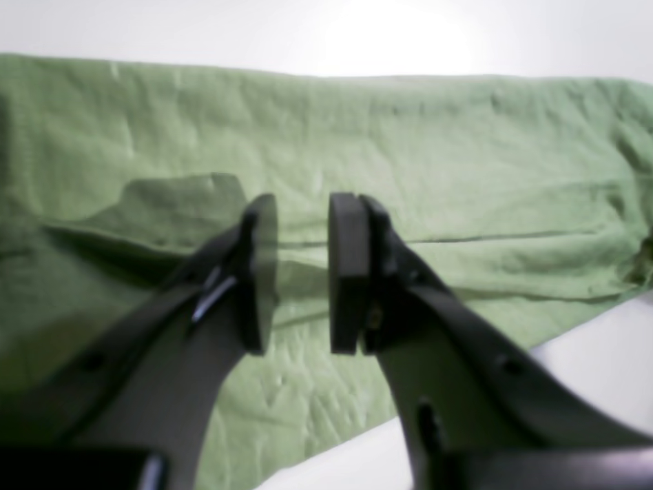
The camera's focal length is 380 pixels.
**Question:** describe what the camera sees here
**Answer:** A rumpled, folded piece of green fabric lies on a white surface, with two dark gripper fingers reaching in from the bottom of the frame.

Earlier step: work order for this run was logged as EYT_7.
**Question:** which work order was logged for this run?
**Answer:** EYT_7

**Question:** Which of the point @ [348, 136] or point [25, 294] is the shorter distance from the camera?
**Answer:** point [25, 294]

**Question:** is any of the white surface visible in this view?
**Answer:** Yes, some of the white surface is showing.

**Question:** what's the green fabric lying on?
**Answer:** a white surface

